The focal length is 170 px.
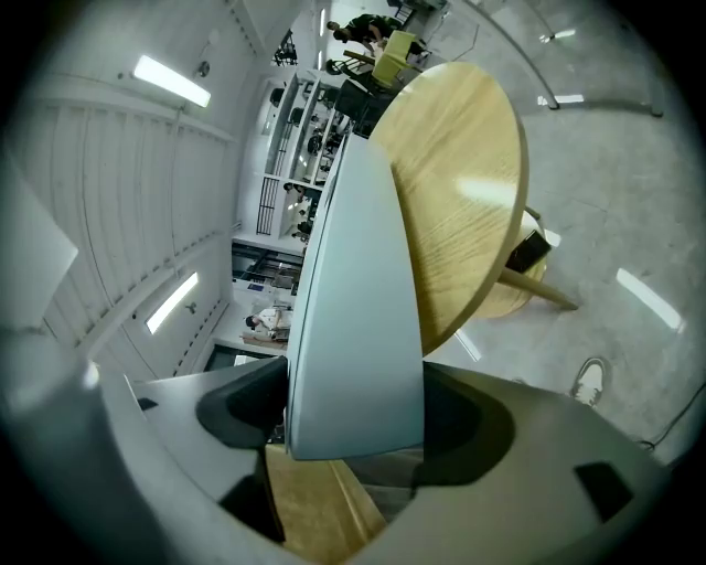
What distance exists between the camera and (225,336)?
130.24 inches

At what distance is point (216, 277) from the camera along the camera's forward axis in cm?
354.7

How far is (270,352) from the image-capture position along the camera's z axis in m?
3.555

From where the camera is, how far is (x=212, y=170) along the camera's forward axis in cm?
223.3

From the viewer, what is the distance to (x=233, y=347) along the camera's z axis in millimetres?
3352

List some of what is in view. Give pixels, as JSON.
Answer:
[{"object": "folder", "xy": [357, 320]}]

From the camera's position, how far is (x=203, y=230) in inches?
101.78

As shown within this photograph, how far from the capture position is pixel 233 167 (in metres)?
2.602

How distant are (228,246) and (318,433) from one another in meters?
4.518

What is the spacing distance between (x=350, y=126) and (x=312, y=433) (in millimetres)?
3355

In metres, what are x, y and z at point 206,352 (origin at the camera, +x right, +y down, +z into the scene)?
(-3.199, 1.624, 2.835)

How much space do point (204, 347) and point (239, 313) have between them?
1.323 m

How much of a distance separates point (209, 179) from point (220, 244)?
154.0cm

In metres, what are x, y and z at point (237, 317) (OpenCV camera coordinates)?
(-3.004, 1.002, 3.873)

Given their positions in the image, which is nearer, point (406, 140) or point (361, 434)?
point (361, 434)

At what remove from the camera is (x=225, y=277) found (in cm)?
374.6
